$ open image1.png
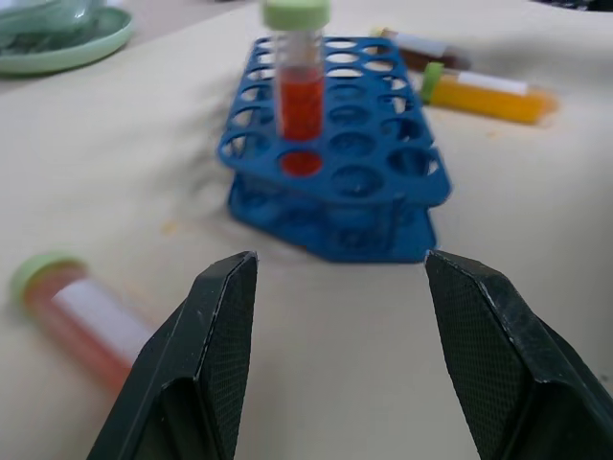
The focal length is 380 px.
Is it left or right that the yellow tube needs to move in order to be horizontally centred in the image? left
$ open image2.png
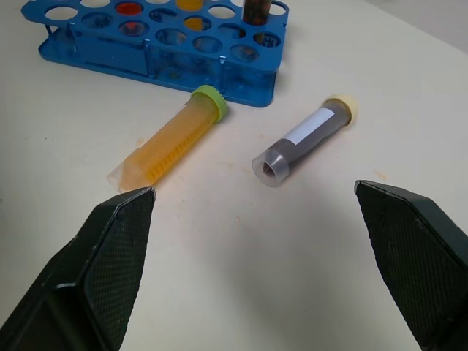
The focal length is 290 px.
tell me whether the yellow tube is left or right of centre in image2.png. left
